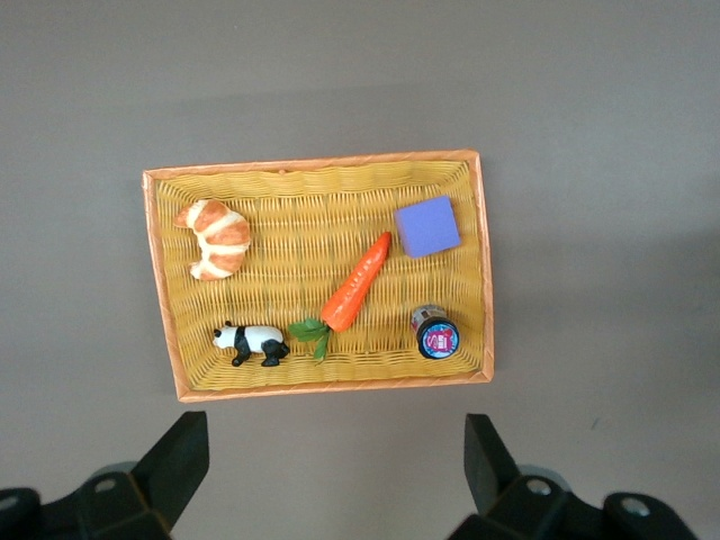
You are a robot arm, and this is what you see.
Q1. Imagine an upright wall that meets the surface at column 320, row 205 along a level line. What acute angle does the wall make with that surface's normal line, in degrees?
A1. 1

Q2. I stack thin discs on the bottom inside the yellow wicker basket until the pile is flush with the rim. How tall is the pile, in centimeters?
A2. 6.2

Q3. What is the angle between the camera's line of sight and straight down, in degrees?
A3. 7

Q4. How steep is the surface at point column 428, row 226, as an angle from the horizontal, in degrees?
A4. 1

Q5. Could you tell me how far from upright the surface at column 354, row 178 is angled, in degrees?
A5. 26

